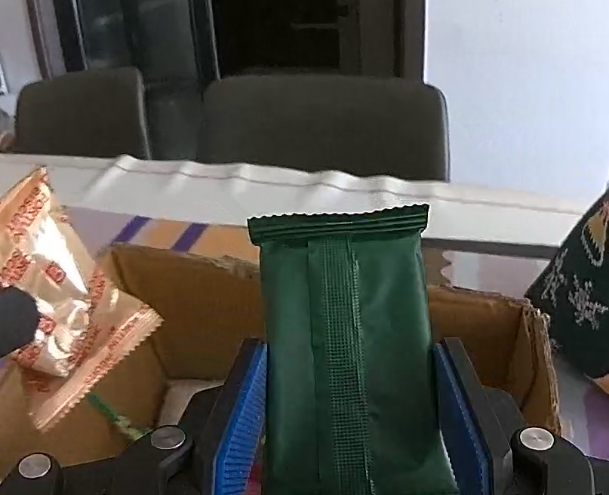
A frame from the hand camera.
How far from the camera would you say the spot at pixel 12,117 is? about 1628 millimeters
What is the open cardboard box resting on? A table
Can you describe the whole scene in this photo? A gripper with blue pads holds a dark green packet upright, and a shiny gold packet with red print is at the left. An open cardboard box sits behind and below them on a table with a colourful surface. Dark chairs stand on the far side of the table.
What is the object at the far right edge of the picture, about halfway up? It is a dark green item with a white snowflake pattern.
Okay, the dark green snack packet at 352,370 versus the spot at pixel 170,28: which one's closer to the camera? the dark green snack packet at 352,370
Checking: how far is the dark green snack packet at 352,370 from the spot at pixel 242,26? about 3550 millimeters
